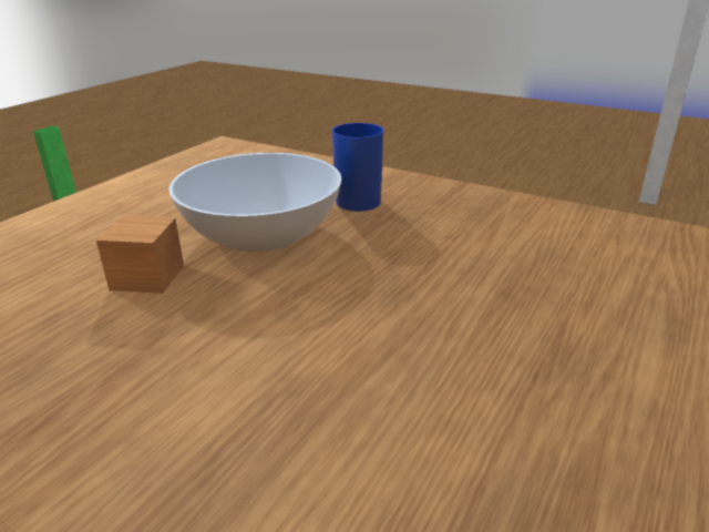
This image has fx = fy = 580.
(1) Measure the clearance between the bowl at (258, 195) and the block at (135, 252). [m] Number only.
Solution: 0.009
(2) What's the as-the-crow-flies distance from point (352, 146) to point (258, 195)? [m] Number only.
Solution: 0.114
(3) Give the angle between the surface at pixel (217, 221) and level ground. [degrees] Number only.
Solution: 76
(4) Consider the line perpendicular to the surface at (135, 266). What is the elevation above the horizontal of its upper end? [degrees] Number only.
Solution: 0
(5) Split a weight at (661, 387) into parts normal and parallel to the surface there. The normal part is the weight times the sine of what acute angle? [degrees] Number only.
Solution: 90
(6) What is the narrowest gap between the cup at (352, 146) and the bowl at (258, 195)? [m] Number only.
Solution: 0.017
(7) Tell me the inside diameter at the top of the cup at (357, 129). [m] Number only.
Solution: 0.050
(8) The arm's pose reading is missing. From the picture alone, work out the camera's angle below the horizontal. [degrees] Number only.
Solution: 30
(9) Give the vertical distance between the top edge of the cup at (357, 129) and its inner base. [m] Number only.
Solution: 0.074
